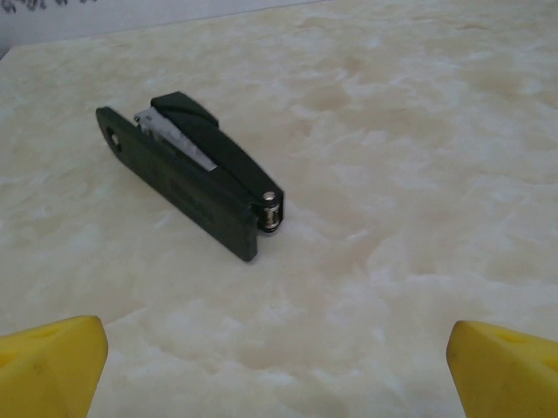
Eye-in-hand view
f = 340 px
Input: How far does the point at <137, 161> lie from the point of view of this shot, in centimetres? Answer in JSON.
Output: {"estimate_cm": 22.4}
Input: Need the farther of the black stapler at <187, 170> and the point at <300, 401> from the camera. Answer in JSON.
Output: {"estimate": "black stapler at <187, 170>"}
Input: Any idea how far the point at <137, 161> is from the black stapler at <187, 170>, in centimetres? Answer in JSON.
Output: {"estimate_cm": 5.4}
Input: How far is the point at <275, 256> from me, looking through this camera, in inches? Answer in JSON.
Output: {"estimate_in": 7.5}
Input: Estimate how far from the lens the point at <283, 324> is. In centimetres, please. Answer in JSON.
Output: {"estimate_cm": 16.6}
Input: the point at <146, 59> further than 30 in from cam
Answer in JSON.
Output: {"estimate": false}
